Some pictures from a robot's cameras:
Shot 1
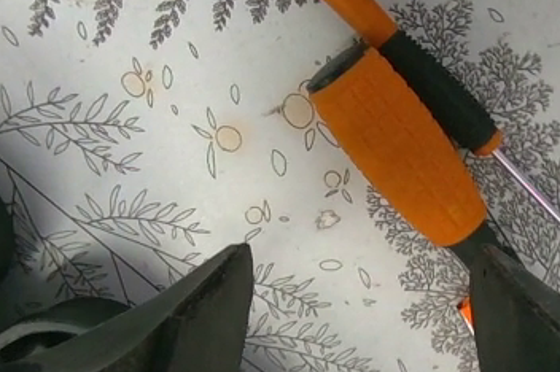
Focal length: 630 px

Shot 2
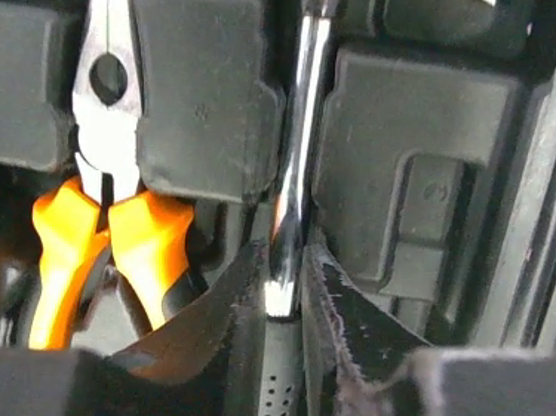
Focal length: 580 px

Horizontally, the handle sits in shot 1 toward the right.
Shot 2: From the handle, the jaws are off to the right as seen in the photo.
